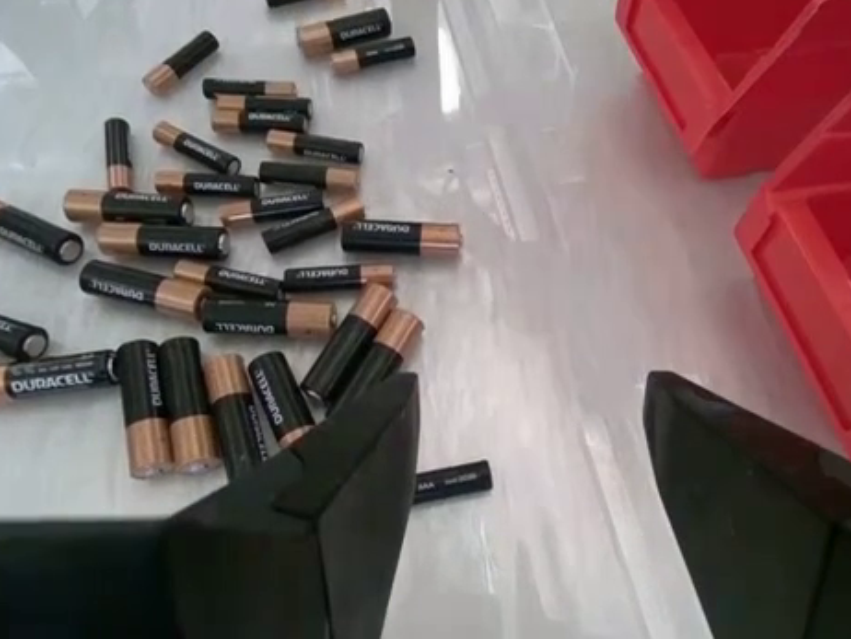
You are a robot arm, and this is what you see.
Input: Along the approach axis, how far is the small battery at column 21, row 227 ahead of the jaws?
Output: 13.5 centimetres
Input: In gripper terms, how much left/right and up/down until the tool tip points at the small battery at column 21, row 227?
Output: 19.3 centimetres to the left; 0.1 centimetres up
